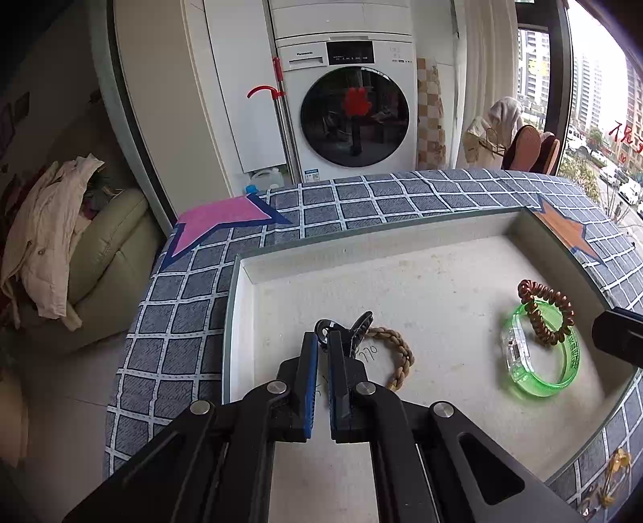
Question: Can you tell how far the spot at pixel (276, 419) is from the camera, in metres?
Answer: 0.066 m

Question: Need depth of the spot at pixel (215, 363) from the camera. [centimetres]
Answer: 16.0 cm

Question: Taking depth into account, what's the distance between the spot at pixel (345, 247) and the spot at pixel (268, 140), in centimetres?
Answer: 101.1 cm

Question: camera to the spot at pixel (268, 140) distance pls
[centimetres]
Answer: 97.6 cm

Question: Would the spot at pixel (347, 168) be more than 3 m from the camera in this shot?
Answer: no

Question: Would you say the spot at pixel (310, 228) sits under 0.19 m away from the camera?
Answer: no

